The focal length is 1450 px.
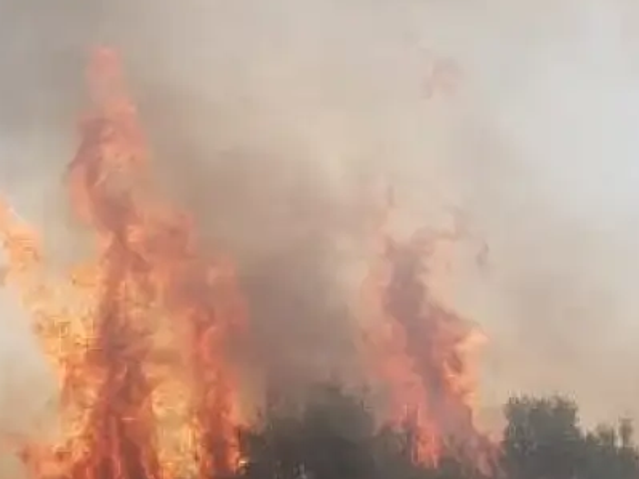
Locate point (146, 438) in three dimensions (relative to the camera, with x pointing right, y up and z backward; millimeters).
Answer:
(-4611, -5307, -38606)

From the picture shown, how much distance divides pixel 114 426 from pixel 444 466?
890cm

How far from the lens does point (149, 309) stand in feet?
125

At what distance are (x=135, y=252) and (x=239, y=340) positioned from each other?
3.84 metres

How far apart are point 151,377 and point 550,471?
39.0 ft

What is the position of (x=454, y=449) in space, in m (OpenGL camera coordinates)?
(3.73, -5.82, -39.83)

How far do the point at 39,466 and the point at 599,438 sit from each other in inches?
638

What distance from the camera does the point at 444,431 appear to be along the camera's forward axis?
1588 inches

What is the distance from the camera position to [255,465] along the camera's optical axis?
38.4 metres

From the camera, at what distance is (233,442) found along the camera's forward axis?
38934 mm

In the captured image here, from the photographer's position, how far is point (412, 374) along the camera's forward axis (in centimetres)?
4099

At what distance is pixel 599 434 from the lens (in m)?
42.6

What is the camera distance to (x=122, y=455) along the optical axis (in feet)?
126

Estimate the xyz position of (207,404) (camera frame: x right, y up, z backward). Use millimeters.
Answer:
(-3032, -4477, -39192)

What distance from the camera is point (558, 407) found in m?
42.9

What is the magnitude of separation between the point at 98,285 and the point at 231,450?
5.71 metres

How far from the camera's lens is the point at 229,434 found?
128 feet

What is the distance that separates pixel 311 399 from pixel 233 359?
7.87ft
